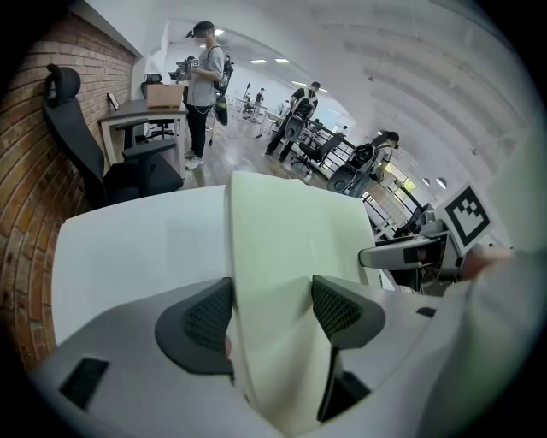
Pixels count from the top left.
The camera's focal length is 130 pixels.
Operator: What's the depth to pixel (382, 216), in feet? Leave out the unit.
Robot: 7.3
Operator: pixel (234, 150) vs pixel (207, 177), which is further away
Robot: pixel (234, 150)
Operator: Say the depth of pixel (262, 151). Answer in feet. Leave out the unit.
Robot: 8.7
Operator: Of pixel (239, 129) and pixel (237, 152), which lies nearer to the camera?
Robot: pixel (237, 152)
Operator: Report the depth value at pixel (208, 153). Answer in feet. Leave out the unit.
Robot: 6.2
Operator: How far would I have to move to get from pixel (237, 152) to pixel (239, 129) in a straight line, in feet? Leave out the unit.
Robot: 5.5
